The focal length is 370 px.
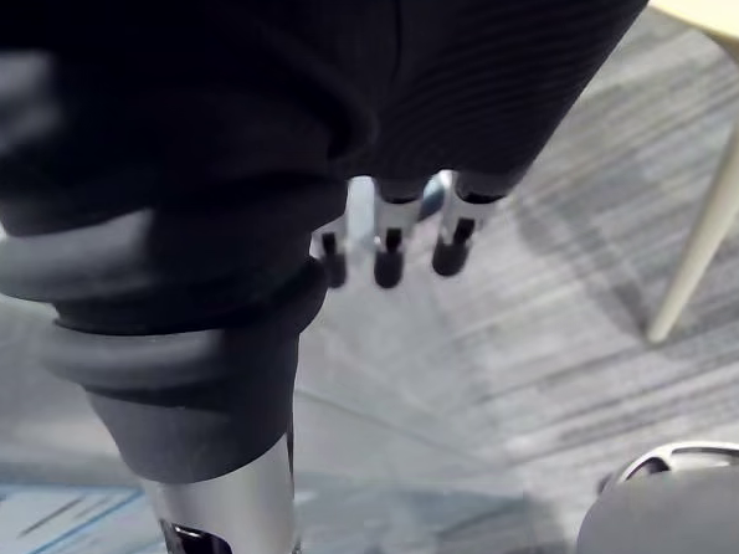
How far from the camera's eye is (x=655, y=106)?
0.682 metres

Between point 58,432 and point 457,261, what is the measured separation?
0.509ft

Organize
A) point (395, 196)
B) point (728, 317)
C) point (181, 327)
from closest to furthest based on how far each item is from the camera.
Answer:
point (181, 327)
point (395, 196)
point (728, 317)

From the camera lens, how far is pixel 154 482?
6.7 cm

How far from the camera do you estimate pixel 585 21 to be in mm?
64

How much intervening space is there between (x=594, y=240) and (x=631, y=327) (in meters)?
0.153

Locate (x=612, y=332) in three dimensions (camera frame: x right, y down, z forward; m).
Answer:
(0.366, 0.085, 0.580)

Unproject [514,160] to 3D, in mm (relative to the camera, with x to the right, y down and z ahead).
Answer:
(36, -28, 96)

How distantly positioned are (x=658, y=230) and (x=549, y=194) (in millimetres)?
176

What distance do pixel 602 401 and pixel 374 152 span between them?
0.612 metres

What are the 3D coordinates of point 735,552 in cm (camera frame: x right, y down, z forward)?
(18.7, 14.0, 18.4)

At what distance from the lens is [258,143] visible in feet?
0.166

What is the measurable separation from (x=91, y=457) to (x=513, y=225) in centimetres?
71.4

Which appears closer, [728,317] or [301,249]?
[301,249]

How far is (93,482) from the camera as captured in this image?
0.127 m

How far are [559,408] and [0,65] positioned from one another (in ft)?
2.170

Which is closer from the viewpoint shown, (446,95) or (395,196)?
(446,95)

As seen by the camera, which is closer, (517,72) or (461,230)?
(517,72)

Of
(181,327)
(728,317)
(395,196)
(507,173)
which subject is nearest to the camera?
(181,327)

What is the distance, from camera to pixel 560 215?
2.244ft

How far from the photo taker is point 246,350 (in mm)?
60

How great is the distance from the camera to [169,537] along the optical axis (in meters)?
0.074

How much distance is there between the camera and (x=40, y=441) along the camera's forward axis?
0.351ft
